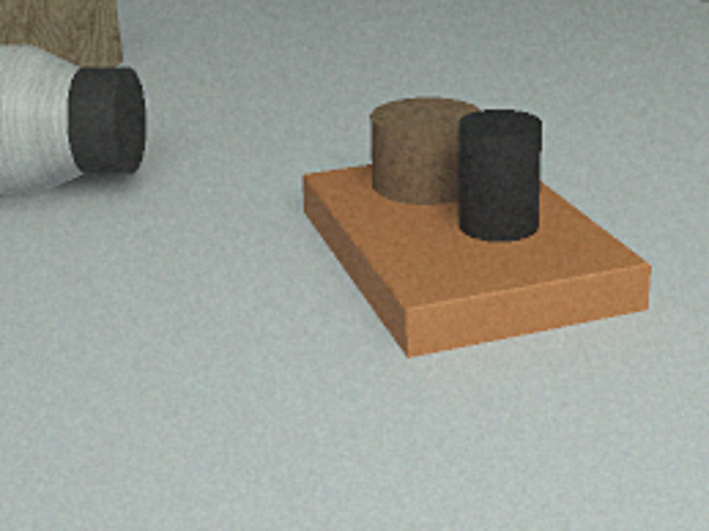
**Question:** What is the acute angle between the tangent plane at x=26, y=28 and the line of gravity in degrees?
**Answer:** 0

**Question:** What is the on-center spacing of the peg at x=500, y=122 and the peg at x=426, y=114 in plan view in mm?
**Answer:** 32

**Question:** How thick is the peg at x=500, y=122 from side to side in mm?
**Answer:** 19

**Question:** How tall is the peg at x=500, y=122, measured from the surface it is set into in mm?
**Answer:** 26

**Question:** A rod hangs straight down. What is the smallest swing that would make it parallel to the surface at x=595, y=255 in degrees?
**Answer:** 90

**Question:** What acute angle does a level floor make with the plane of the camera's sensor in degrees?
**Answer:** 64

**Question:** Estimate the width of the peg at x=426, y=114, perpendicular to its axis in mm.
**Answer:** 28

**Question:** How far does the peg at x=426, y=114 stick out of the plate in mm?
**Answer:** 19

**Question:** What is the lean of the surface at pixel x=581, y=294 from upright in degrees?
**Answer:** 1

